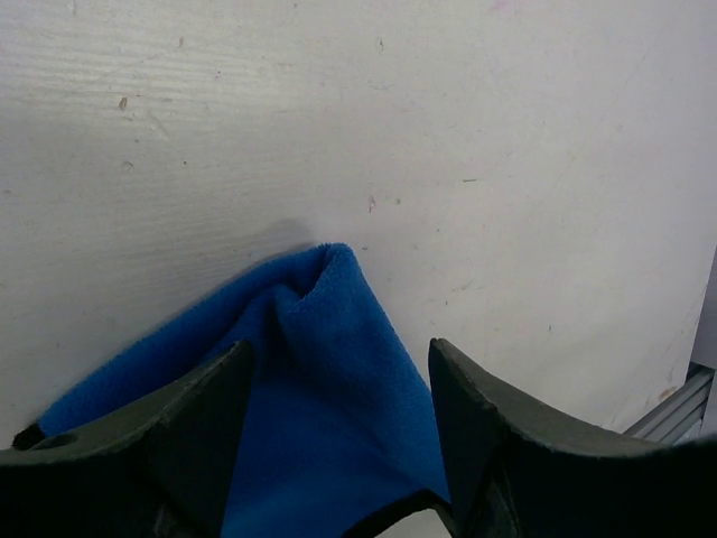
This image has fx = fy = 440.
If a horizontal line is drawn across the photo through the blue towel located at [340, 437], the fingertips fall above it.
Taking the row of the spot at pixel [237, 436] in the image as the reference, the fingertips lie above it.
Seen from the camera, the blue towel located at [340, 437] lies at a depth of 7.4 in.
